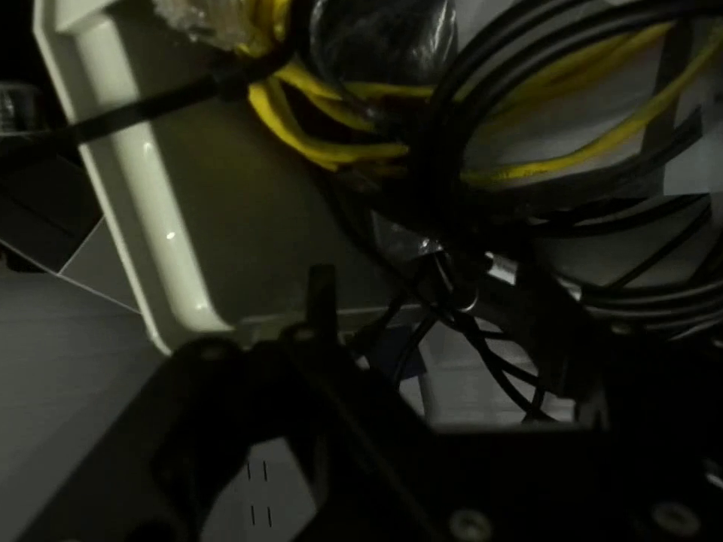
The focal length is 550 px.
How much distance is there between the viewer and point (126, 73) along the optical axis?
5.72 inches

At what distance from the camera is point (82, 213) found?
239mm

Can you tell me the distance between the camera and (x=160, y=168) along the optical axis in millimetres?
150

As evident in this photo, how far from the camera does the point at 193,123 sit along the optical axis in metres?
0.164
